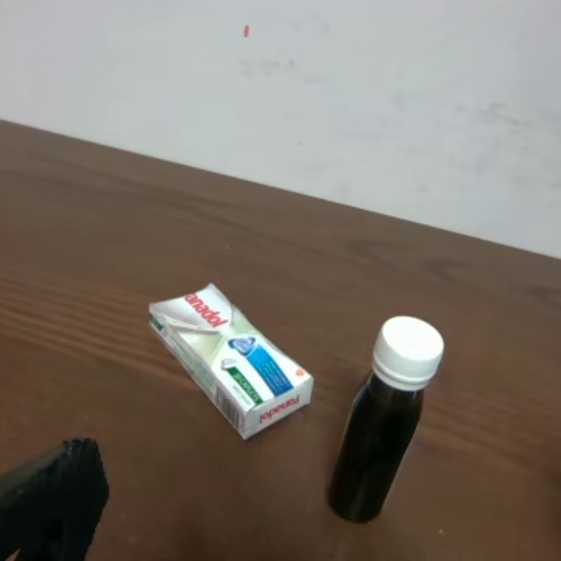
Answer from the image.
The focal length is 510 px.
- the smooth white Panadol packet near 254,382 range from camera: 0.295 m
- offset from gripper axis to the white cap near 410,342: 0.035 m to the right, 0.049 m down
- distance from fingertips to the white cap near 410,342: 0.132 m
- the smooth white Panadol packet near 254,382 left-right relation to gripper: left
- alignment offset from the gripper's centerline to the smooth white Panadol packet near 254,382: 0.045 m to the left, 0.110 m down
